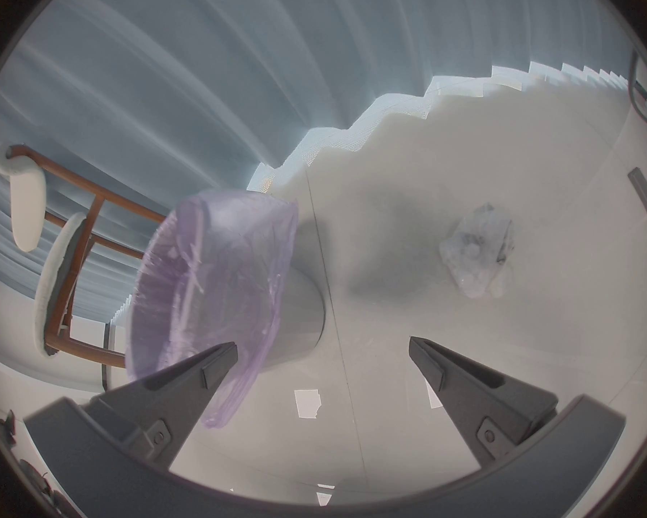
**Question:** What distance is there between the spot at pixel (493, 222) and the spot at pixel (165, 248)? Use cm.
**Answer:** Somewhere around 41.9 cm.

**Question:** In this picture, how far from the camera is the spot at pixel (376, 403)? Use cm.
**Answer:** Somewhere near 22.5 cm.

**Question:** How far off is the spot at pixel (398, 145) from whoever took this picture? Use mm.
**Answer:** Roughly 350 mm from the viewpoint.

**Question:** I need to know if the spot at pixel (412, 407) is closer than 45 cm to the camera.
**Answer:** Yep.

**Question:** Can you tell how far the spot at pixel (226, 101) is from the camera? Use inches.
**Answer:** Around 11.4 in.

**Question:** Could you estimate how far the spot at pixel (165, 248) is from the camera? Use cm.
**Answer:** About 21.3 cm from the camera.

